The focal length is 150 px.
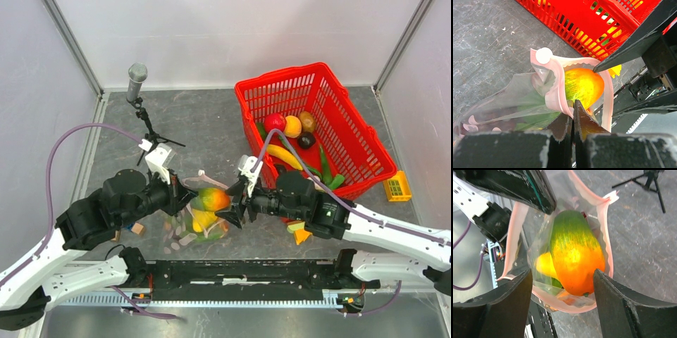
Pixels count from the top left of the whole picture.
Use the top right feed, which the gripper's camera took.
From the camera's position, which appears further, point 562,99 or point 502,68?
point 502,68

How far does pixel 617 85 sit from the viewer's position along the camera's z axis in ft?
1.680

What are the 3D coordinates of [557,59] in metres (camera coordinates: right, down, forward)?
(-0.008, -0.025, 0.157)

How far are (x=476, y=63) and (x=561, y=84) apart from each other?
1.123 ft

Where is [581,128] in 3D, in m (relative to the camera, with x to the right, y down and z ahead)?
(0.009, 0.024, 0.081)

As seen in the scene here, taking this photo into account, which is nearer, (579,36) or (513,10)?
(579,36)

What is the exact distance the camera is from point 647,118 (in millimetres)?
511

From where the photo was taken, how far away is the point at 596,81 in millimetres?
204

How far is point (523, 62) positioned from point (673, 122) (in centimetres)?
57.9

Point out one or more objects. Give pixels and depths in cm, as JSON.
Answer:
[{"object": "zipper", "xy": [552, 91], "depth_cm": 14.3}]

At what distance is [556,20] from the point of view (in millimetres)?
416

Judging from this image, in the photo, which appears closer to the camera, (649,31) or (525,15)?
(649,31)

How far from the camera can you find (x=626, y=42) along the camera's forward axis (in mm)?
172

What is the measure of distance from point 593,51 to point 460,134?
38.2 cm

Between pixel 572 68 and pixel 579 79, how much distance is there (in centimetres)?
1.8

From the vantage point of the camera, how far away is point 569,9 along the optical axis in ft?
1.136

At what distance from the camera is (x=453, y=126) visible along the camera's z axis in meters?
0.352

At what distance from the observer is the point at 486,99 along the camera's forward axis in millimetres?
382
